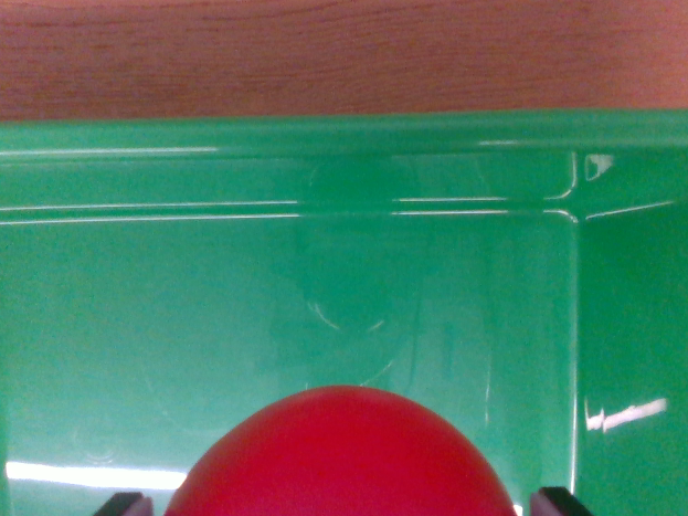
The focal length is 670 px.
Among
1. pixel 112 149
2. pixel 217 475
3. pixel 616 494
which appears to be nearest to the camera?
pixel 217 475

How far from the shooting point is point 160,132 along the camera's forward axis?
20.9cm

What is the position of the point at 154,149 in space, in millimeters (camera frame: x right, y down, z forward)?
(-59, -34, 212)

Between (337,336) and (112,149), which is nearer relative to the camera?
(112,149)

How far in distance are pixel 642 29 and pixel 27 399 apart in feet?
1.175

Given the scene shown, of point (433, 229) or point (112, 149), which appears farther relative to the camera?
point (433, 229)

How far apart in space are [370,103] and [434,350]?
0.129m

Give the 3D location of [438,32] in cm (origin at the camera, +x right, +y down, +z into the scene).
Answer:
(4.6, -11.0, 33.2)

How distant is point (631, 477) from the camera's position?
304 mm

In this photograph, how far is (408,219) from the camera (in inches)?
13.28

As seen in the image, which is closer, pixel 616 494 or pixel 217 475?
pixel 217 475

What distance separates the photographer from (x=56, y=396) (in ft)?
1.147

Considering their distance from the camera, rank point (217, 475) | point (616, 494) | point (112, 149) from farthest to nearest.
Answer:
point (616, 494) > point (112, 149) > point (217, 475)

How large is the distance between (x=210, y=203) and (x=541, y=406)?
0.197 meters

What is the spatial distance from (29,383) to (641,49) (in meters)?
0.348

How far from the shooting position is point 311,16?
33.2 cm

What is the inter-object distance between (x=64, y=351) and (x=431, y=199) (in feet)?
0.663

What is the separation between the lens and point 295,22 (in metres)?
0.332

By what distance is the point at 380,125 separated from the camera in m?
0.207

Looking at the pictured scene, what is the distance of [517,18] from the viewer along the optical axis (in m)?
0.331

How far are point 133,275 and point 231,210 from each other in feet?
0.197

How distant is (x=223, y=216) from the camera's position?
339 millimetres

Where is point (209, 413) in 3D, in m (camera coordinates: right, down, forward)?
(-0.070, 0.081, 0.349)
